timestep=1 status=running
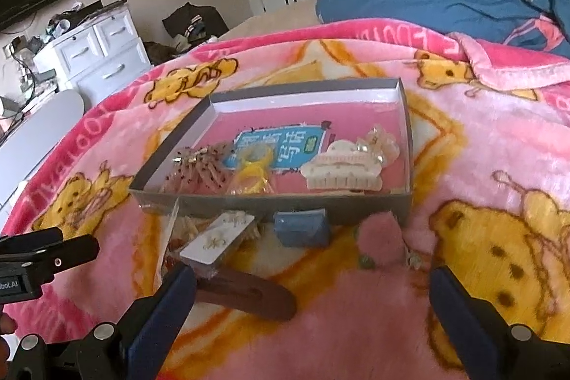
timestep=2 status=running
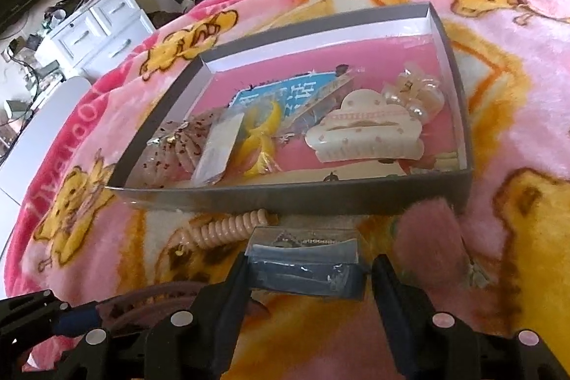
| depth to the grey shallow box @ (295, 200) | 0.18 meters |
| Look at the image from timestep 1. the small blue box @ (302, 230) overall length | 0.05 meters |
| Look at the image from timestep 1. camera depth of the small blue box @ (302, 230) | 0.24 meters |
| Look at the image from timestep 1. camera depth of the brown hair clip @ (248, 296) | 0.21 meters |
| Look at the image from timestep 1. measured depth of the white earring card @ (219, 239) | 0.23 meters |
